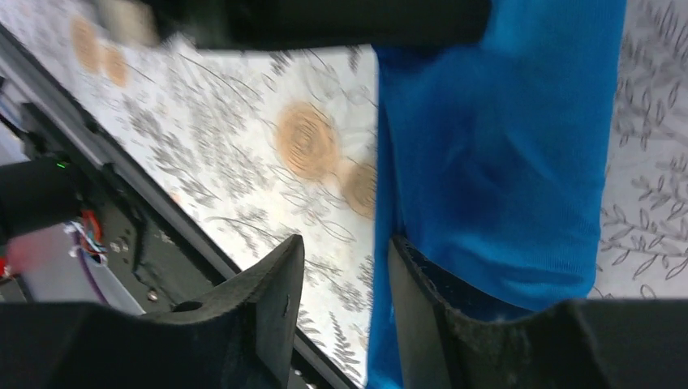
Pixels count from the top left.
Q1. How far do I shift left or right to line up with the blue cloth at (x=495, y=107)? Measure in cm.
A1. Right by 5.3 cm

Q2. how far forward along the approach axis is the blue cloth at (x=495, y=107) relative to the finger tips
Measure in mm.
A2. Approx. 23 mm

